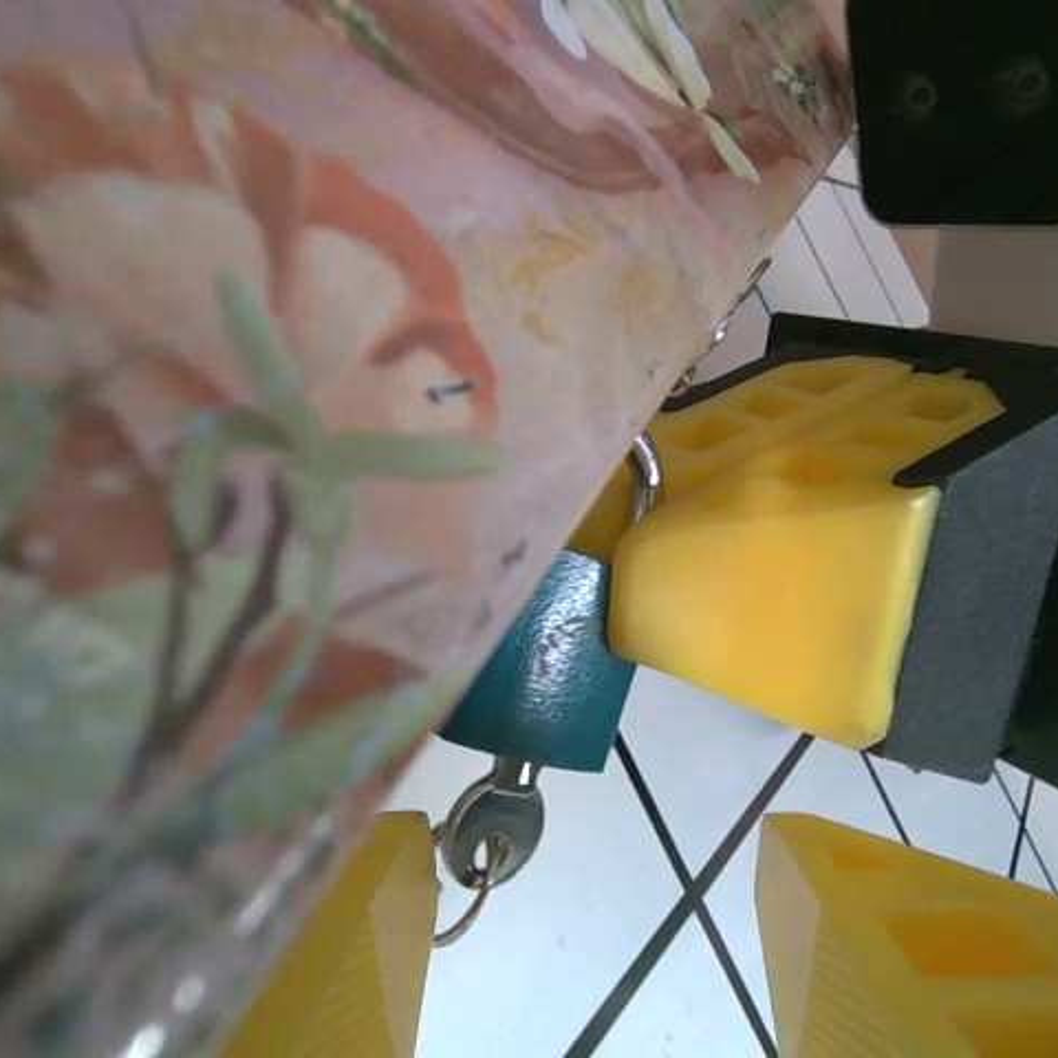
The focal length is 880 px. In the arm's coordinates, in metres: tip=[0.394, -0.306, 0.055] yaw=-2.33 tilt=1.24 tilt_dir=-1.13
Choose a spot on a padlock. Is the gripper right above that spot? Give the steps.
Padlock: at (543, 673)
Going straight down, the gripper lands at: (498, 876)
Gap right in the picture: about -0.010 m, ignoring height (the point only appears right of the landing spot because of the viewpoint)
Gap up in the picture: about 0.018 m
Picture right, in the arm's axes = (cos(yaw), sin(yaw)) = (cos(-2.33), sin(-2.33)) = (-0.688, -0.725)
Picture up, in the arm's axes = (-sin(yaw), cos(yaw)) = (0.725, -0.688)
Move = gap right * picture right + gap up * picture up = -0.010 * (-0.688, -0.725) + 0.018 * (0.725, -0.688) = (0.020, -0.005) m
New position = tip + move = (0.394, -0.306) + (0.020, -0.005) = (0.414, -0.311) m
Length of the move = sqrt(0.020^2 + (-0.005)^2) = 0.021 m
Lined up (within 0.02 m)? 0.021 >= 0.02, so no
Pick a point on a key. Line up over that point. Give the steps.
Key: at (488, 834)
Going straight down, the gripper lands at: (498, 876)
Gap right in the picture: about -0.002 m
Gap up in the picture: about 0.005 m
Picture right, in the arm's axes = (cos(yaw), sin(yaw)) = (cos(-2.33), sin(-2.33)) = (-0.688, -0.725)
Picture up, in the arm's axes = (-sin(yaw), cos(yaw)) = (0.725, -0.688)
Move = gap right * picture right + gap up * picture up = -0.002 * (-0.688, -0.725) + 0.005 * (0.725, -0.688) = (0.005, -0.002) m
New position = tip + move = (0.394, -0.306) + (0.005, -0.002) = (0.399, -0.308) m
Length of the move = sqrt(0.005^2 + (-0.002)^2) = 0.005 m
Lined up already (within 0.02 m)? 0.005 < 0.02, so yes
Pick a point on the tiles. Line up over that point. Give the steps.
Tiles: at (565, 970)
Going straight down, the gripper lands at: (498, 876)
Gap right in the picture: about 0.044 m
Gap up in the picture: about -0.001 m
Picture right, in the arm's axes = (cos(yaw), sin(yaw)) = (cos(-2.33), sin(-2.33)) = (-0.688, -0.725)
Picture up, in the arm's axes = (-sin(yaw), cos(yaw)) = (0.725, -0.688)
Move = gap right * picture right + gap up * picture up = 0.044 * (-0.688, -0.725) + (-0.001) * (0.725, -0.688) = (-0.031, -0.031) m
New position = tip + move = (0.394, -0.306) + (-0.031, -0.031) = (0.363, -0.337) m
Length of the move = sqrt((-0.031)^2 + (-0.031)^2) = 0.044 m
Lined up already (within 0.02 m)? 0.044 >= 0.02, so no
